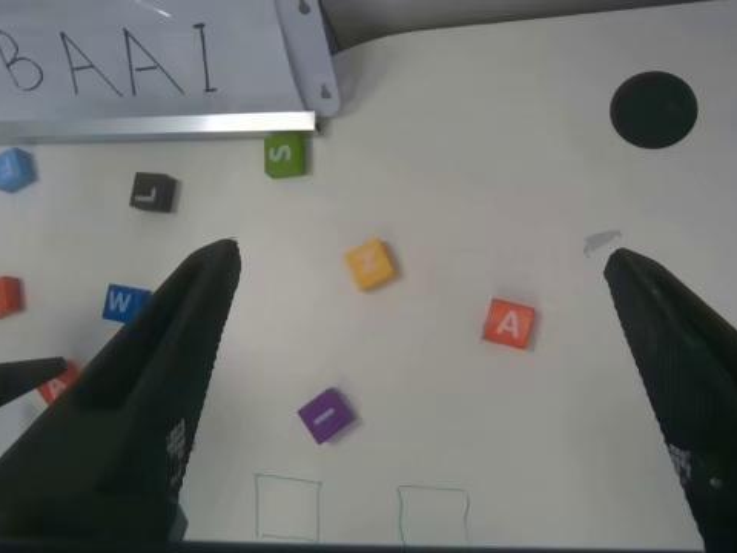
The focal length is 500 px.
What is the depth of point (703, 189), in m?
0.349
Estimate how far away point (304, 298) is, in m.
0.392
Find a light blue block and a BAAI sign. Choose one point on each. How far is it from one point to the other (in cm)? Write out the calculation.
Light blue block: at (8, 169), depth ≈ 43.9 cm
BAAI sign: at (111, 62), depth ≈ 37.9 cm
Difference across the image ≈ 14.3 cm
Depth difference = 43.9 - 37.9 = 6.0 cm
Straight-line distance = sqrt(difference across the image^2 + depth difference^2) = sqrt(14.3^2 + 6.0^2) = 15.5 cm
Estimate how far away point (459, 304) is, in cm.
37.0
